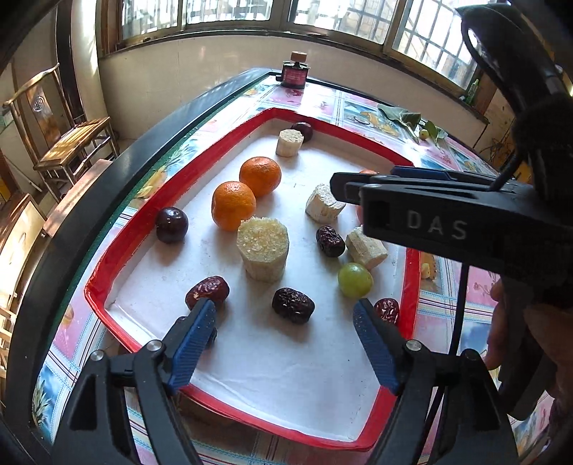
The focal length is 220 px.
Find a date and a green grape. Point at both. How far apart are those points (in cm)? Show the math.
Date: pixel (213, 288), depth ≈ 12.5 cm
Green grape: pixel (355, 280), depth ≈ 13.5 cm
Gap in the image plane ≈ 8.7 cm
Depth gap = 13.5 − 12.5 = 1.0 cm
Distance = √(gap in the image plane² + depth gap²) = √(8.7² + 1.0²) = 8.8 cm
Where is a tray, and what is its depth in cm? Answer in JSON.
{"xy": [305, 383], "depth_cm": 11.2}
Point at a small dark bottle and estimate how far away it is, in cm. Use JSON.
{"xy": [295, 70], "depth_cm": 35.2}
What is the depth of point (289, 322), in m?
0.132
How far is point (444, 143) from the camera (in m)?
0.387
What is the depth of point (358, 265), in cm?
13.9
